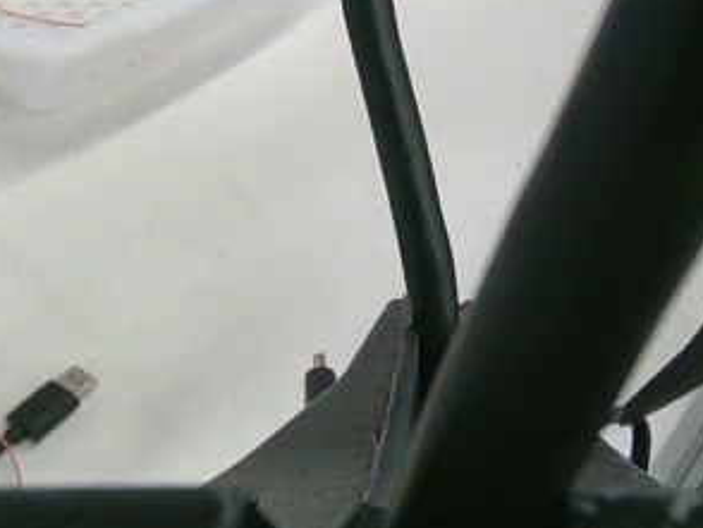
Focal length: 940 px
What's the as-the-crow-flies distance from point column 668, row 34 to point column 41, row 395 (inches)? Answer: Looks like 17.8 in.
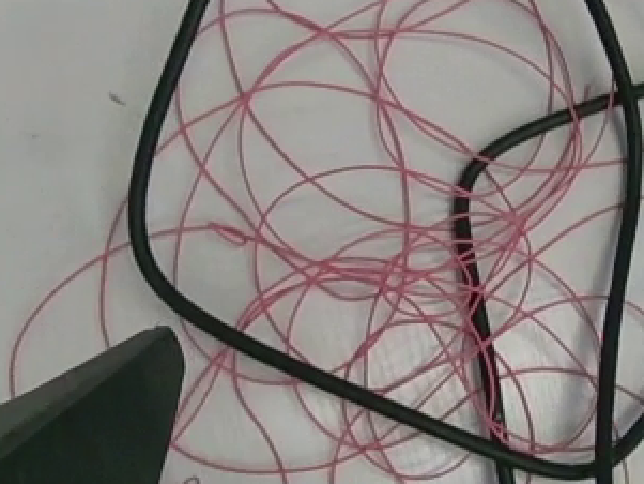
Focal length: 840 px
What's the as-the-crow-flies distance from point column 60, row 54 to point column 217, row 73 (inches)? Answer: Looks like 2.3 in.
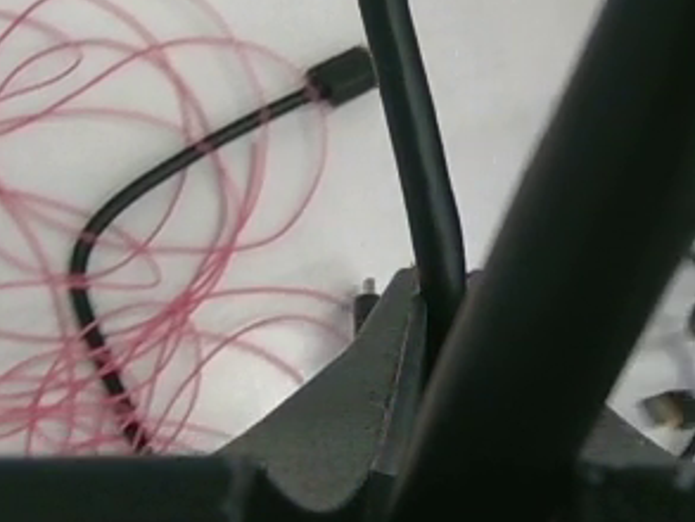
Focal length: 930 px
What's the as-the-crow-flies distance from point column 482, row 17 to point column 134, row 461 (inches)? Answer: Looks like 15.8 in.
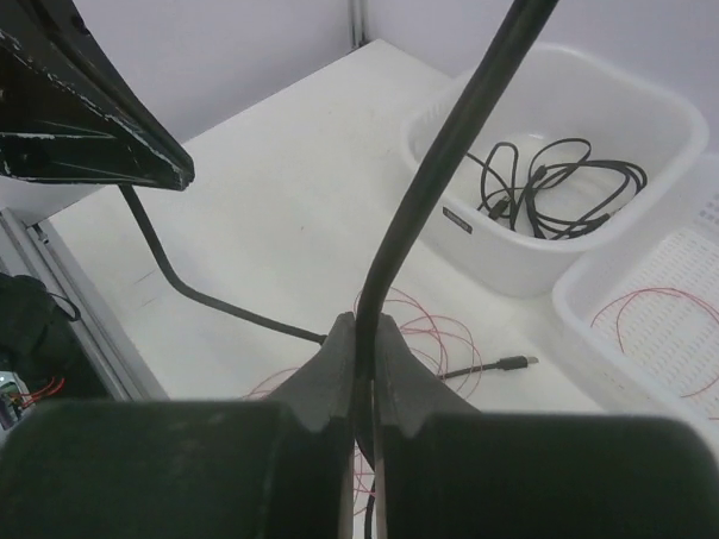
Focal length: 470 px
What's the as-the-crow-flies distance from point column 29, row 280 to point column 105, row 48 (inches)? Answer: Looks like 15.2 in.
